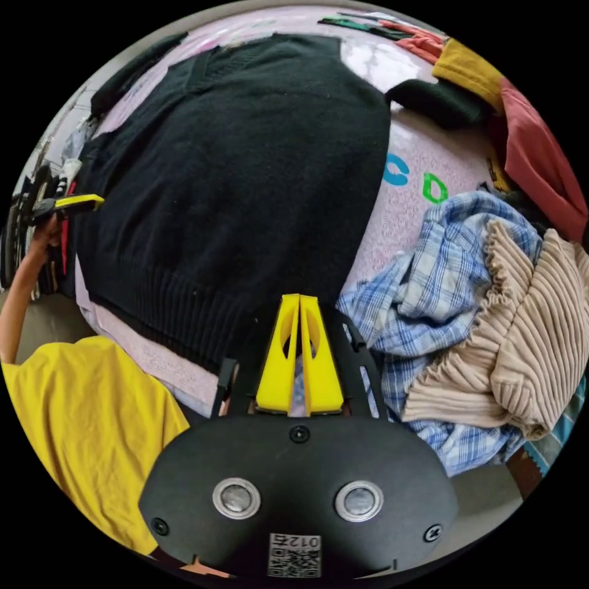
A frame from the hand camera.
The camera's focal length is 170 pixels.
range to the spot at pixel (399,195) (inches) = 5
depth reading for the spot at pixel (396,338) (inches) = 4
depth of the spot at pixel (431,338) (inches) = 4
the spot at pixel (337,213) depth (inches) = 5
direct distance the spot at pixel (337,213)–the spot at pixel (400,400) (inches) = 7
viewer distance to the spot at pixel (224,213) (inches) = 5
the spot at pixel (400,400) range from camera (inches) = 5
